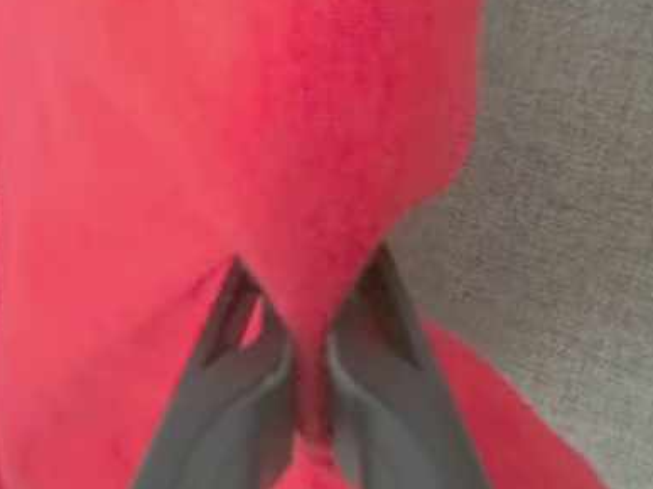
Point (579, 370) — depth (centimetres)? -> 16.2cm
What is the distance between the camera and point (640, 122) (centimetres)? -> 14.8cm
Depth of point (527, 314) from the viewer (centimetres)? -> 16.4cm
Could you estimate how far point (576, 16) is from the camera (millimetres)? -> 150mm
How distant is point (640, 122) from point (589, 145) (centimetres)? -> 1.0cm
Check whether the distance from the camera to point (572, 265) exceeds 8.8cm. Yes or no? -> Yes
